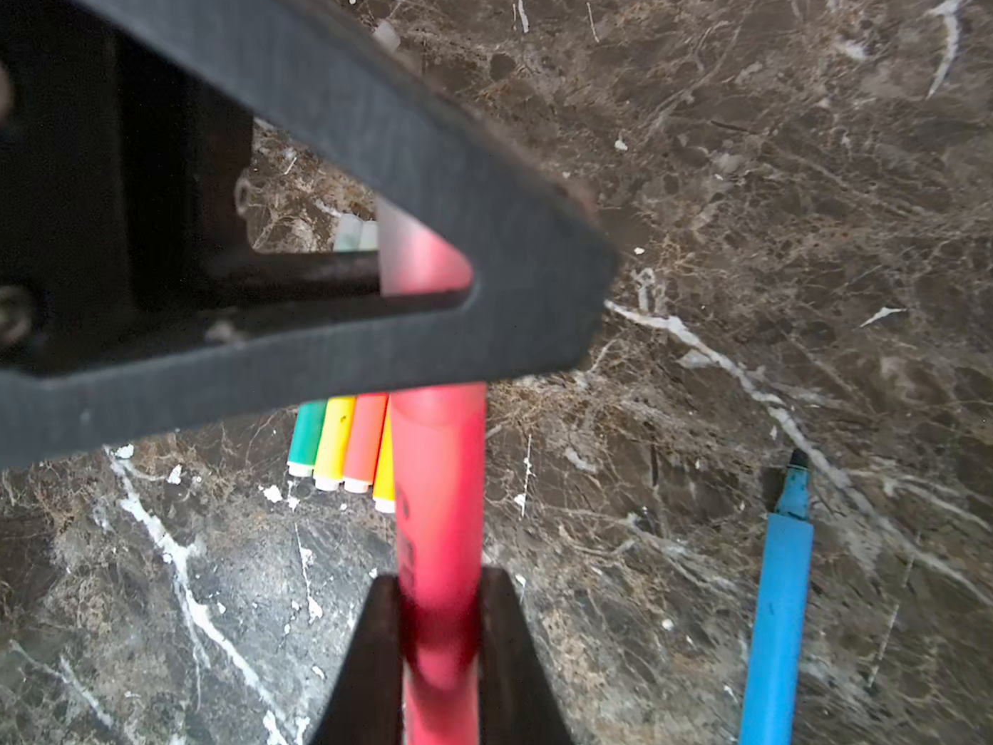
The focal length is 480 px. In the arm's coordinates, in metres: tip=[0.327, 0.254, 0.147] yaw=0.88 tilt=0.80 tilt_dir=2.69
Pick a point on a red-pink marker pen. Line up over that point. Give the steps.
Red-pink marker pen: pixel (440, 480)
Going straight down, the gripper lands at: (443, 600)
Gap right in the picture ≈ 0.005 m
Gap up in the picture ≈ 0.021 m
Picture right, in the arm's axes = (cos(yaw), sin(yaw)) = (cos(0.88), sin(0.88)) = (0.637, 0.771)
Picture up, in the arm's axes = (-sin(yaw), cos(yaw)) = (-0.771, 0.637)
Move = gap right × picture right + gap up × picture up = 0.005 × (0.637, 0.771) + 0.021 × (-0.771, 0.637) = (-0.013, 0.017) m
Goal = tip + move = (0.327, 0.254) + (-0.013, 0.017) = (0.314, 0.271) m
Distance to move = √((-0.013)² + 0.017²) = 0.021 m
Already lined up (within 0.02 m)? 0.021 ≥ 0.02, so no
